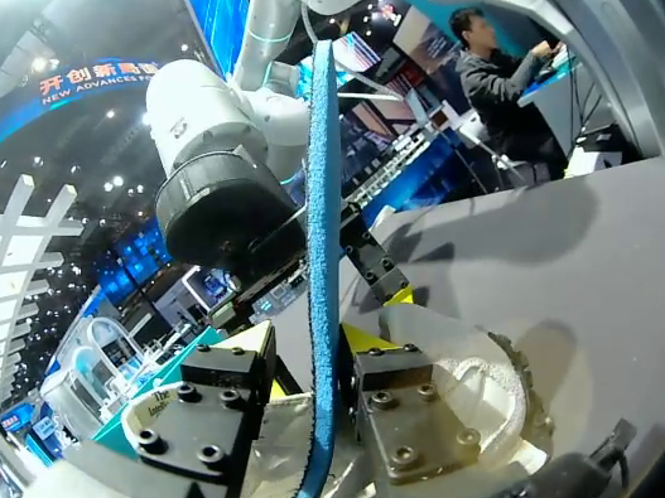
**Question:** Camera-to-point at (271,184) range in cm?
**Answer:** Roughly 15 cm.

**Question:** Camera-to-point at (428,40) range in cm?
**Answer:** Roughly 354 cm.

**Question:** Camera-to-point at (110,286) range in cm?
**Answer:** Roughly 497 cm.

